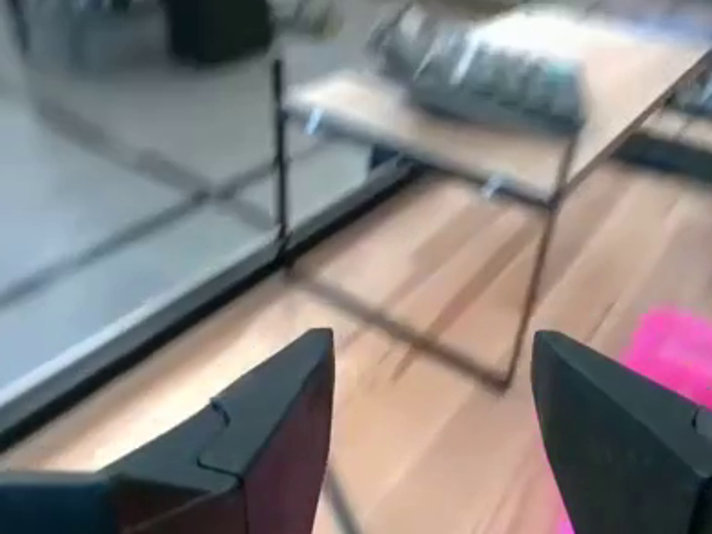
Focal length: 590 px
depth order the spot at (443, 292) vs the spot at (102, 13) - farther: The spot at (102, 13).
the spot at (556, 188) distance to camera: 0.3 m.
3D distance between the spot at (95, 159) and the spot at (228, 132): 0.5 m.
the spot at (95, 159) range from camera: 2.2 m.
the spot at (492, 500) or the spot at (183, 115) farther away: The spot at (183, 115).
the spot at (228, 132) distance from lens: 2.5 m.
spatial distance the spot at (443, 292) to the spot at (183, 115): 2.4 m.
